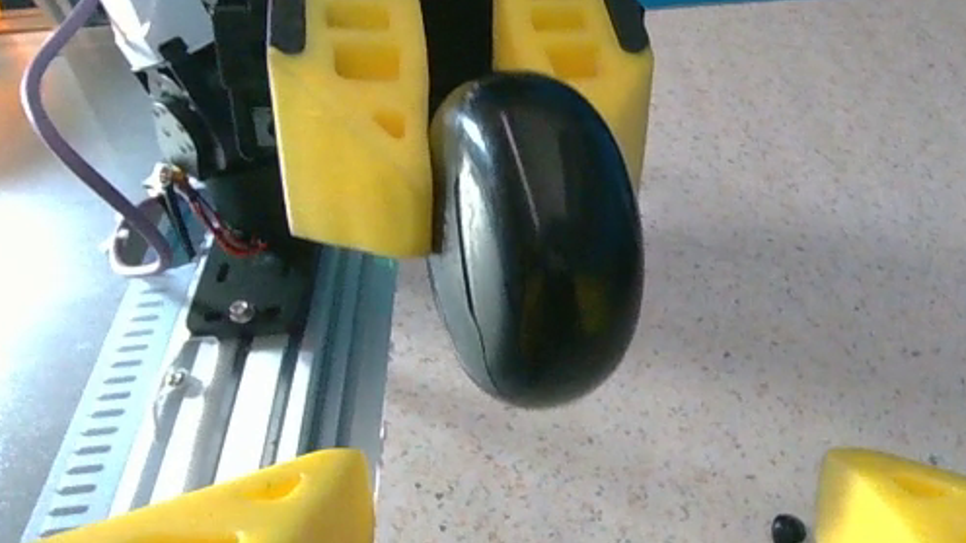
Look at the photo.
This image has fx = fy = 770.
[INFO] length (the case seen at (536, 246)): 4.6 cm.
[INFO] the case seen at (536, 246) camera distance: 9.4 cm.
